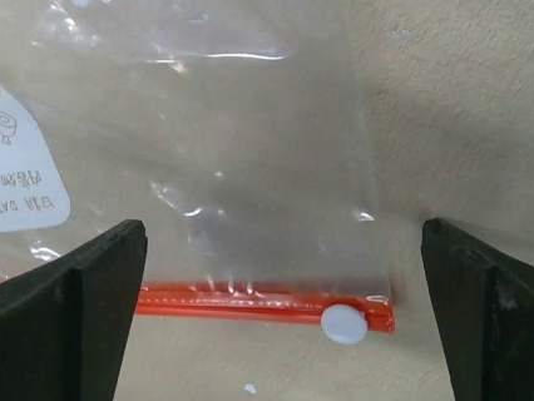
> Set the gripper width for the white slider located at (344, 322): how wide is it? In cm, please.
1.5 centimetres.
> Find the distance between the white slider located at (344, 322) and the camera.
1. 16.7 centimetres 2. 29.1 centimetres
1
